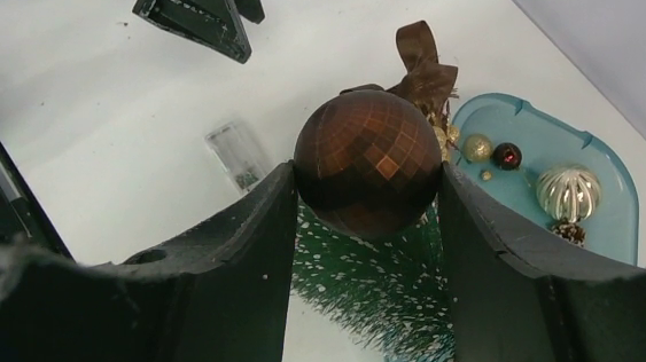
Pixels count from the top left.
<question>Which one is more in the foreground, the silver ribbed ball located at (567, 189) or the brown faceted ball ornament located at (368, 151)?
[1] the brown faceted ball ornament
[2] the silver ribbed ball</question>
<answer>[1]</answer>
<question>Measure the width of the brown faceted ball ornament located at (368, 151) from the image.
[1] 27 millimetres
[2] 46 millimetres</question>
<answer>[2]</answer>
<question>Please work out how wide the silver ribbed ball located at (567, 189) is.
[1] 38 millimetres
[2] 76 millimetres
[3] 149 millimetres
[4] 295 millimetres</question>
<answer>[2]</answer>
